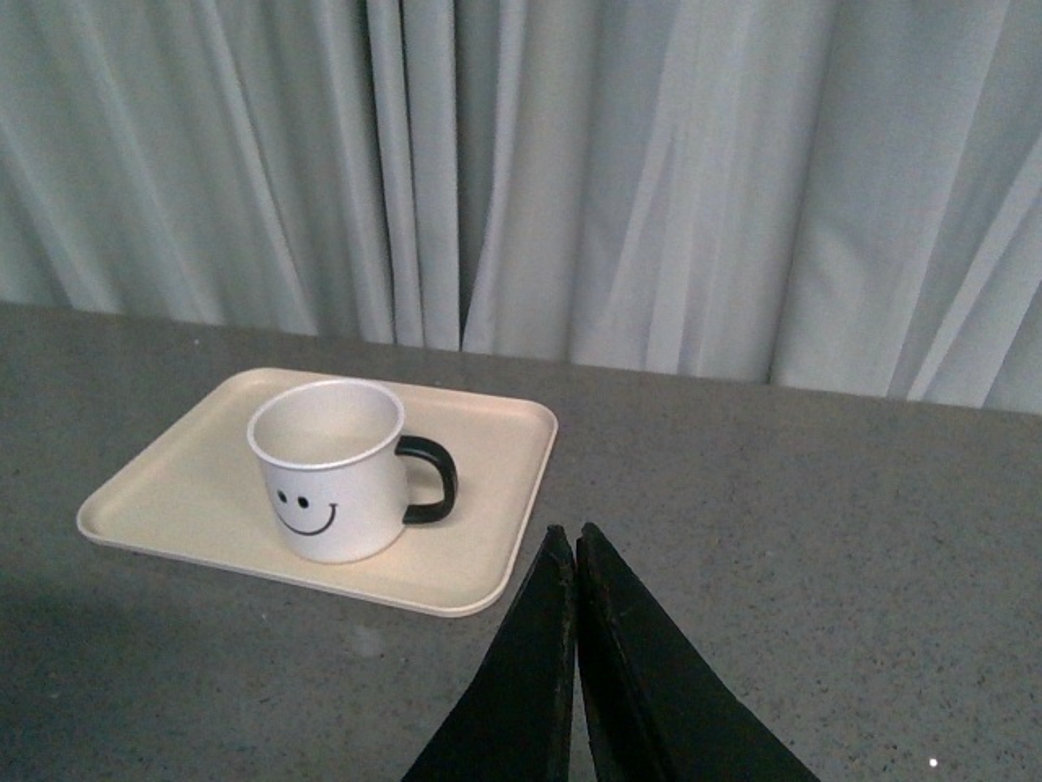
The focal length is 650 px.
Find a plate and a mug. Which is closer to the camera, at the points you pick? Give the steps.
Plate: at (165, 491), depth ≈ 47.8 cm
Mug: at (329, 473), depth ≈ 35.7 cm
Compare the depths: 35.7 < 47.8
Closer to the camera: mug
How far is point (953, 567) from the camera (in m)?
0.410
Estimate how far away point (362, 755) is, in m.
0.312
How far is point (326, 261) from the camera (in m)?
0.654
